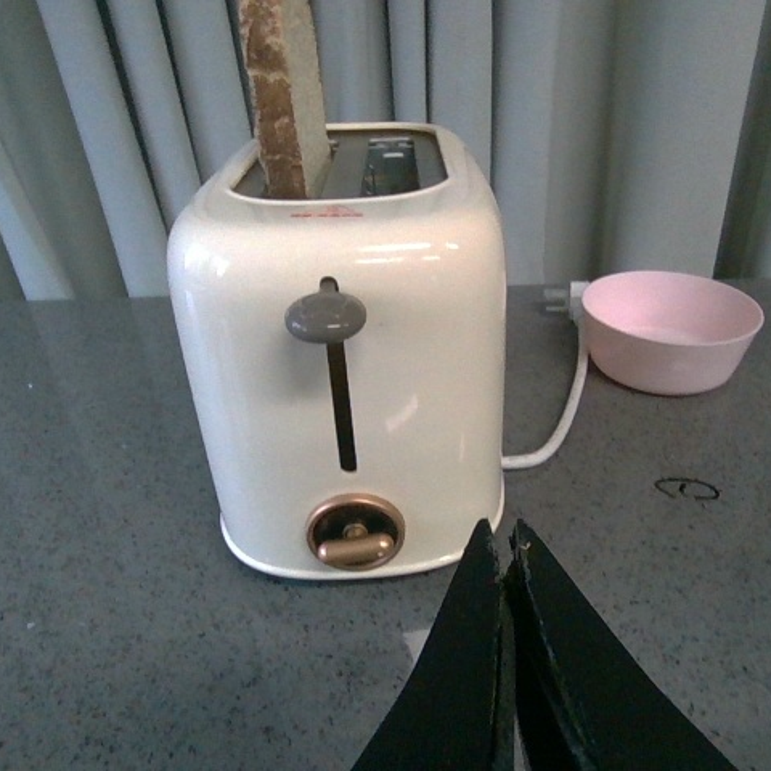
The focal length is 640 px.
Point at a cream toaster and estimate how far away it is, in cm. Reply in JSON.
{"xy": [339, 314], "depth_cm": 18.3}
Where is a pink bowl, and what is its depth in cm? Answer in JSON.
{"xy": [681, 354], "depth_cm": 38.4}
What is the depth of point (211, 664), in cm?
25.1
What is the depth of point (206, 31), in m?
0.450
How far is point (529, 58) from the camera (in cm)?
46.7
